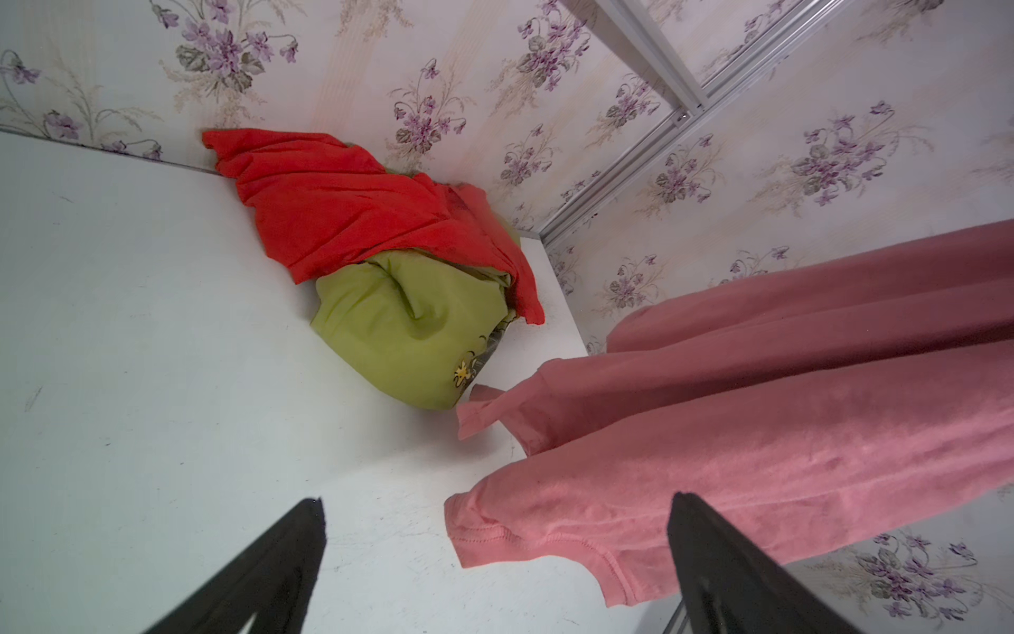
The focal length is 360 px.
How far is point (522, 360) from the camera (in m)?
0.617
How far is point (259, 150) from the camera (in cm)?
40.8
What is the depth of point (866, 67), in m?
0.529
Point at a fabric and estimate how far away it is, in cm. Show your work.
Position in the image: (410, 315)
Endpoints: (320, 298), (486, 351)
Apparent size = √((486 - 320)² + (351 - 298)²) = 174 px
True size ≈ 18.7 cm
Depth = focal length × true size / apparent size = 360 × 18.7 / 174 = 38.7 cm
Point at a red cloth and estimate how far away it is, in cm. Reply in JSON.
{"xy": [339, 212], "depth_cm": 39.4}
